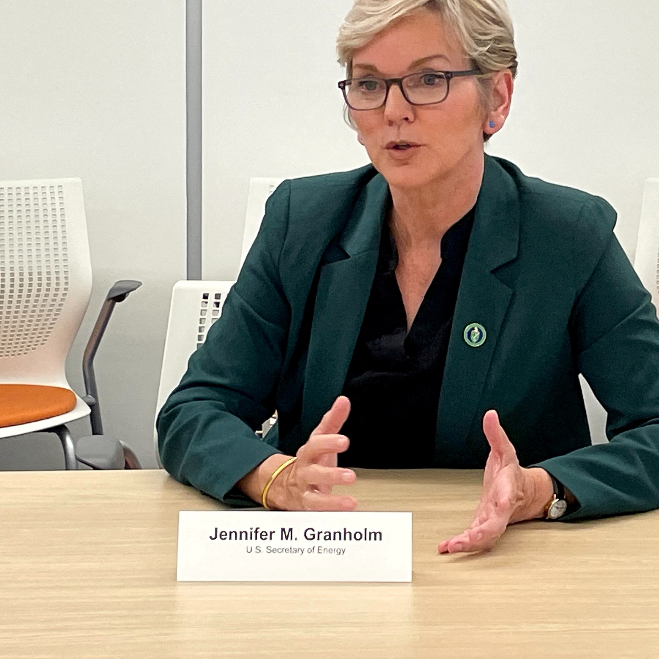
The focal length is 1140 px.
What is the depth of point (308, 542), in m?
1.198
